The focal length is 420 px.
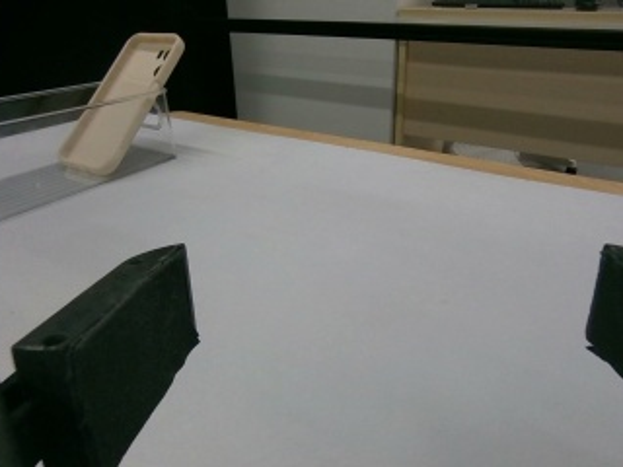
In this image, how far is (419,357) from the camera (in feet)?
0.675

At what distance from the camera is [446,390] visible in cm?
18.7

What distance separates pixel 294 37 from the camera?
1.593m

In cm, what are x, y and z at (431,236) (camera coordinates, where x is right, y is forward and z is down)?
(8.9, 30.6, 0.2)

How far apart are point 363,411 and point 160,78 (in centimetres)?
39.4

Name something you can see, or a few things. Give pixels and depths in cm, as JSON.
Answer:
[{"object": "beige soft-looking phone case", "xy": [121, 104], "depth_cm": 41.9}]

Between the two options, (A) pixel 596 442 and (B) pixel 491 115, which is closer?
(A) pixel 596 442

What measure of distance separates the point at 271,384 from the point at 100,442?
0.140 meters

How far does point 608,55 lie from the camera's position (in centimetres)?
108.9

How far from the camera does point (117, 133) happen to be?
0.419 metres

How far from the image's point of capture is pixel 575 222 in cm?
31.1

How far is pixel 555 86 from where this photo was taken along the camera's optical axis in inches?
47.31

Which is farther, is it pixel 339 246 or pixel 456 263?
pixel 339 246

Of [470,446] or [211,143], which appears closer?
[470,446]

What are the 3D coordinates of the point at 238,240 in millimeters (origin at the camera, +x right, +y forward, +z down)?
(-52, 316, 5)

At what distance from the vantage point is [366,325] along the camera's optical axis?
228 mm

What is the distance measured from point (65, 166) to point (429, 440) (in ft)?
1.297

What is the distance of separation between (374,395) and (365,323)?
1.88 inches
